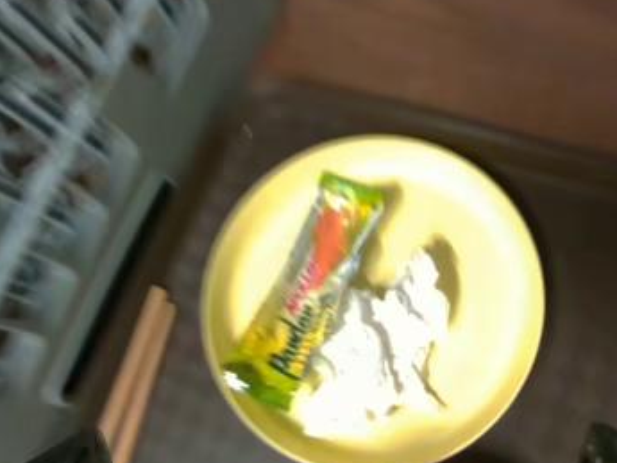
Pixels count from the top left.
Q1. The round yellow plate — how wide is it in reality? (Unit: cm)
A1. ~18.6 cm

Q2. From the camera, how far is the round yellow plate? (Unit: cm)
A2. ~32.3 cm

